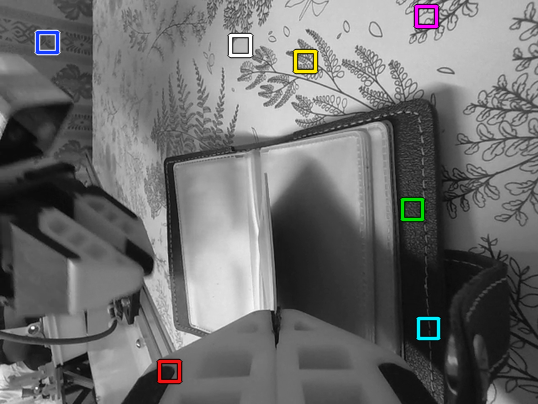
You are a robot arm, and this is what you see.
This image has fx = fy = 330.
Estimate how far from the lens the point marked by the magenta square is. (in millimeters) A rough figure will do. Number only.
91
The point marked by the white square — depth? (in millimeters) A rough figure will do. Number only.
171
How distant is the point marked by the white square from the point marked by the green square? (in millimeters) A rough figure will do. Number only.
128
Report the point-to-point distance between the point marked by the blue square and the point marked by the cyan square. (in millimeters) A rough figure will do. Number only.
698
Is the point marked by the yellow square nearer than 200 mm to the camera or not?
Yes
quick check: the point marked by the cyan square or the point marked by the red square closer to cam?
point marked by the red square
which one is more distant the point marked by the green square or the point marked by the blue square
point marked by the blue square
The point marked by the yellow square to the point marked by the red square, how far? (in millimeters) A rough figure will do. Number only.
118
